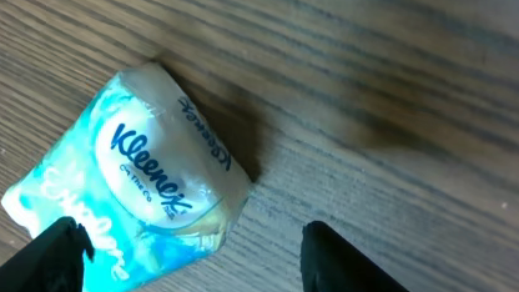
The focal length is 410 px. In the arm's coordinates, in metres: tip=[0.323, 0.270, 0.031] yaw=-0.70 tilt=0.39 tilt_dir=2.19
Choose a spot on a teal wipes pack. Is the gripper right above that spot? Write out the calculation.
Teal wipes pack: pixel (137, 174)
Where the gripper would land: (228, 195)
Offset right in the picture ≈ -0.023 m
Offset up in the picture ≈ 0.007 m
Picture right, in the arm's axes = (cos(yaw), sin(yaw)) = (cos(-0.70), sin(-0.70)) = (0.765, -0.644)
Picture up, in the arm's axes = (-sin(yaw), cos(yaw)) = (0.644, 0.765)
Move = offset right · picture right + offset up · picture up = -0.023 · (0.765, -0.644) + 0.007 · (0.644, 0.765) = (-0.013, 0.020) m
Goal = tip + move = (0.323, 0.270) + (-0.013, 0.020) = (0.310, 0.290) m
Length of the move = √((-0.013)² + 0.020²) = 0.024 m
Lined up (within 0.02 m)? 0.024 ≥ 0.02, so no
